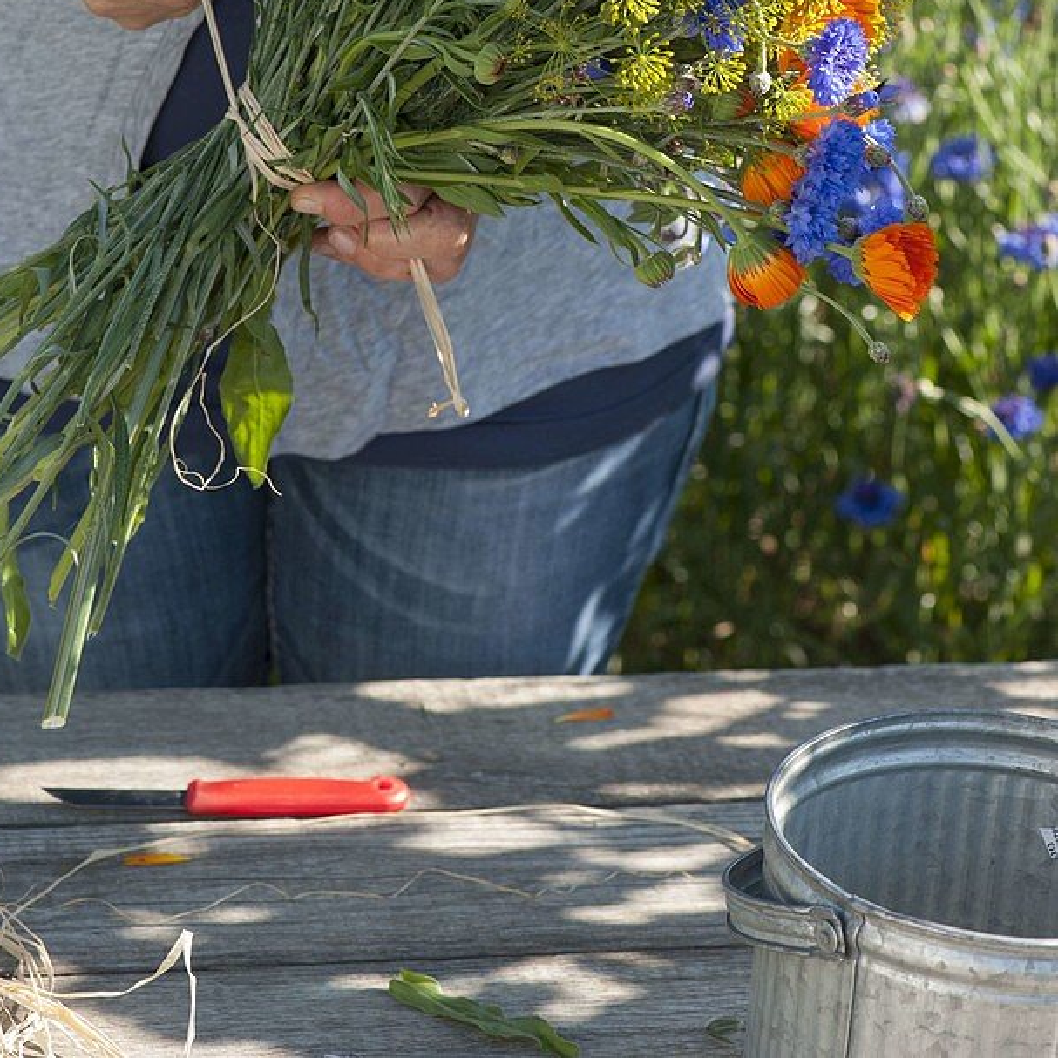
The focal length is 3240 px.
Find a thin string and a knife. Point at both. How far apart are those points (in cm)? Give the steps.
Thin string: at (293, 175), depth ≈ 135.6 cm
Knife: at (258, 797), depth ≈ 148.3 cm
Offset across the image ≈ 28.9 cm
Depth offset = 148.3 − 135.6 = 12.7 cm
Straight-line distance = √(offset across the image² + depth offset²) = √(28.9² + 12.7²) = 31.6 cm
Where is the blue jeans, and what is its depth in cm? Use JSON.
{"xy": [318, 562], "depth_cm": 168.5}
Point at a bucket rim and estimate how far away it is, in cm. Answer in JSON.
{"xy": [870, 905], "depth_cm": 115.1}
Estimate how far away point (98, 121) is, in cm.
159.9
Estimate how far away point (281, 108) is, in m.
1.363
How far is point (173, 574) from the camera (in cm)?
165.8
